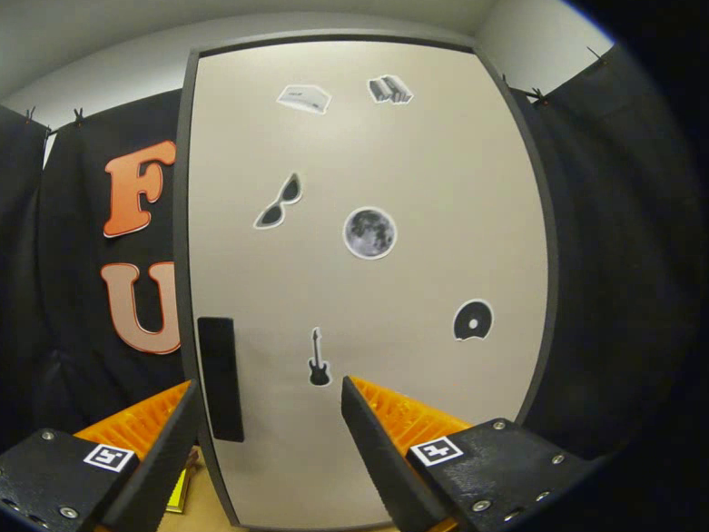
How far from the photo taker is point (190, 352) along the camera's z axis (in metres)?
0.239

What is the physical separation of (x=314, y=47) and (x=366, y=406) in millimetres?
372

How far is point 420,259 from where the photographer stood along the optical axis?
253 mm

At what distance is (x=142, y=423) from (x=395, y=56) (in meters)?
0.403

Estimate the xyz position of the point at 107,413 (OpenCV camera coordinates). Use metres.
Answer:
(-0.746, 0.581, 0.599)

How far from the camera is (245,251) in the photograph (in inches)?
9.53

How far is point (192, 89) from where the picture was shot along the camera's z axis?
0.785ft

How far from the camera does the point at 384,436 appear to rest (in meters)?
0.094

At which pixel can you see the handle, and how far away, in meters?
[220,379], 0.241 meters

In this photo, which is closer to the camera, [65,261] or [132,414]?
[132,414]

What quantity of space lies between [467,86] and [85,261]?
1.053 metres

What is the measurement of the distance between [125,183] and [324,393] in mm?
859

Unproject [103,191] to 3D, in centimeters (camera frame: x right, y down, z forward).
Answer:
(-76.8, -27.9, 65.9)

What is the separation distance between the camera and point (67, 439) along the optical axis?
43mm

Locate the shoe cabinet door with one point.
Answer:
[409, 285]

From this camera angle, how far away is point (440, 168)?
25.4 cm

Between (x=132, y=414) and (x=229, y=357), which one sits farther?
(x=229, y=357)

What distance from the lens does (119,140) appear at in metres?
0.687

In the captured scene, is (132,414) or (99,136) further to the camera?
(99,136)
